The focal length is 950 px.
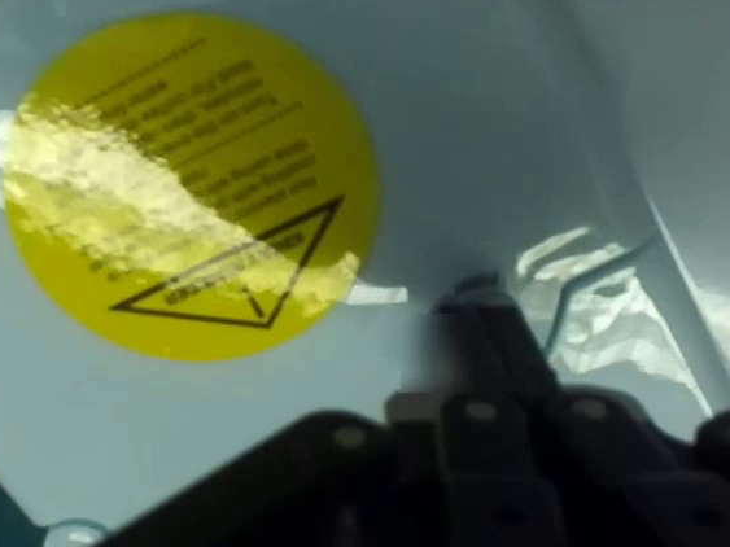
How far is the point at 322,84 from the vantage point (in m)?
0.155

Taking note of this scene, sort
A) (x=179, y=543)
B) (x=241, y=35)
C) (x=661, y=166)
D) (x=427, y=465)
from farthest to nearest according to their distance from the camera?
(x=661, y=166) > (x=241, y=35) > (x=427, y=465) > (x=179, y=543)

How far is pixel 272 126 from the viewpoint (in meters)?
0.157

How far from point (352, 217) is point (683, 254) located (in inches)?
2.51

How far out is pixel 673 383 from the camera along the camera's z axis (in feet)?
0.623

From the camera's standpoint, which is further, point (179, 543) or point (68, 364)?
point (68, 364)

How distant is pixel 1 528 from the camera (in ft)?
1.377

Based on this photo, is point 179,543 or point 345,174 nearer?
point 179,543

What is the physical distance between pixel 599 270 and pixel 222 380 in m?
0.073

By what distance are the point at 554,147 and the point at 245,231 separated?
5.5cm

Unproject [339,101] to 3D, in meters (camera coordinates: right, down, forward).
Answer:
(-0.004, -0.028, 0.157)

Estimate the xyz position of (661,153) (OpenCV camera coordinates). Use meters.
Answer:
(0.052, -0.021, 0.172)

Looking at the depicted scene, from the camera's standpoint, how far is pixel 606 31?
0.161m

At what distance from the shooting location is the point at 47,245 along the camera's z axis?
0.541ft

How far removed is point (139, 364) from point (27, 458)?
0.107 feet

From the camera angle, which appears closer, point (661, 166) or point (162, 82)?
point (162, 82)

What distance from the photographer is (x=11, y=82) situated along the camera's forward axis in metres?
0.151

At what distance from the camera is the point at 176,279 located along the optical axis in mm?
169

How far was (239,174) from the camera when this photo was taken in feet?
0.527

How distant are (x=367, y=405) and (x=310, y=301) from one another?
2.5 cm

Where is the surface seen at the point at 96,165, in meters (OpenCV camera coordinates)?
(-0.046, -0.018, 0.158)

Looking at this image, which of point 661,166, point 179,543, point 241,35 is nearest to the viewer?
point 179,543

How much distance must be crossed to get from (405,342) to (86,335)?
0.194 ft
